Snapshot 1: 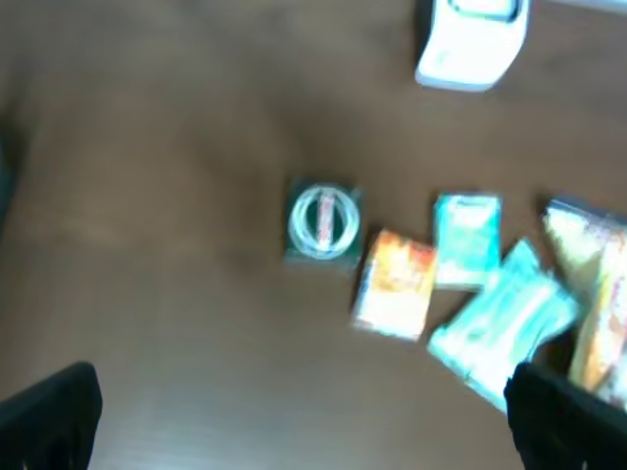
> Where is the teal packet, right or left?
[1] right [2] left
1
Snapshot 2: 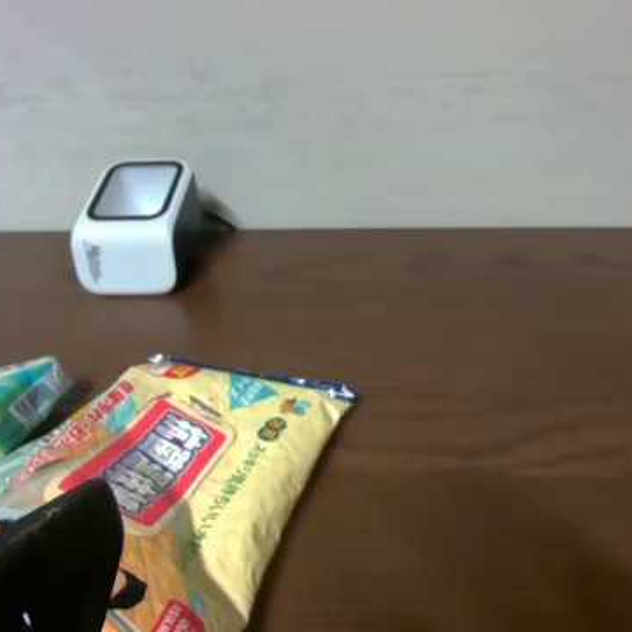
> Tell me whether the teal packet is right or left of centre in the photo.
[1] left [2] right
1
